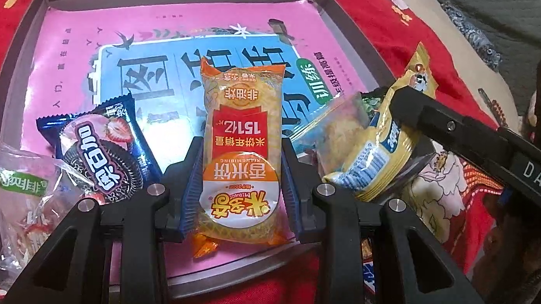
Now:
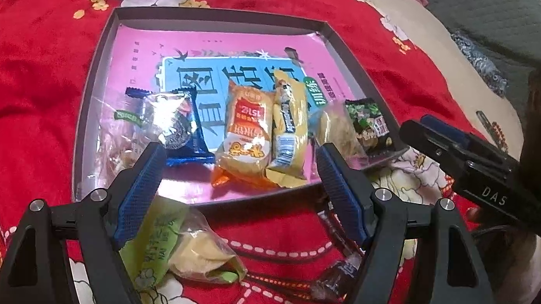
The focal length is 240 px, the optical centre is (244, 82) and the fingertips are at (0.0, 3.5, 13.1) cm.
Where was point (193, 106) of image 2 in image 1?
[135, 129]
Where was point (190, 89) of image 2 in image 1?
[127, 98]
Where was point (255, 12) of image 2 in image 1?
out of view
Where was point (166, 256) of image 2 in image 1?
out of view
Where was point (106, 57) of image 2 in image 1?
[26, 56]
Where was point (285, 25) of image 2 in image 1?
out of view
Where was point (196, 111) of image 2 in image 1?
[142, 136]
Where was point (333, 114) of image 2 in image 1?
[343, 115]
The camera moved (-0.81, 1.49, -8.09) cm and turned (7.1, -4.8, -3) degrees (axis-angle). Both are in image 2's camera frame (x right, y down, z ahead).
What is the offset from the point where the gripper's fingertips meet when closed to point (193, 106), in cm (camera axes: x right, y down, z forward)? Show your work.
Match in image 1: (135, 129)
Lens distortion: small
With the camera's turn undone = (135, 129) rotated by (-7.1, 4.8, 3) degrees = (152, 153)
Shift in y = 153 - 106 = 47 px
Pixels from centre = 153 - 82 = 71 px
Depth = (focal length * move down - pixels from centre * move ahead) / shift = (240 * 1.49 - 71 * (-8.09)) / 47 = (357.6 - (-574.39)) / 47 = 931.99 / 47 = 19.8 cm
Right of the camera = (x - centre x) * depth / focal length = (193 - 244) * 19.8 / 240 = -4.2 cm
Down from the camera = (y - centre y) * depth / focal length = (106 - 82) * 19.8 / 240 = 2.0 cm
Offset = (right, down, depth) - fingertips = (-4.2, 2.0, 19.8) - (0.0, 3.5, 13.1) = (-4.2, -1.5, 6.7) cm
Between the fingers? no
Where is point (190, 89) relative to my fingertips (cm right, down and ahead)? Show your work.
Match in image 1: (127, 98)
Lens distortion: too large to triangulate
Estimated depth: about 20.2 cm
Right of the camera = (x - centre x) * depth / focal length = (190 - 244) * 20.2 / 240 = -4.5 cm
Down from the camera = (y - centre y) * depth / focal length = (89 - 82) * 20.2 / 240 = 0.6 cm
Offset = (right, down, depth) - fingertips = (-4.5, 0.6, 20.2) - (0.0, 3.5, 13.1) = (-4.5, -2.9, 7.1) cm
Between the fingers? no
